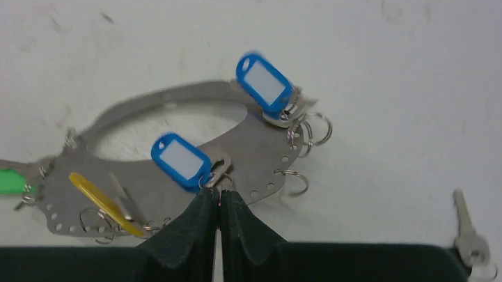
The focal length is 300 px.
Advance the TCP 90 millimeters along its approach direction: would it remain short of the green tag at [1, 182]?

No

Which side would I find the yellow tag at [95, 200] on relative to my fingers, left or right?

left

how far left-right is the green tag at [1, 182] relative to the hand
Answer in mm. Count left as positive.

155

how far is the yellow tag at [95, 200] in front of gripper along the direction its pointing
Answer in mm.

12

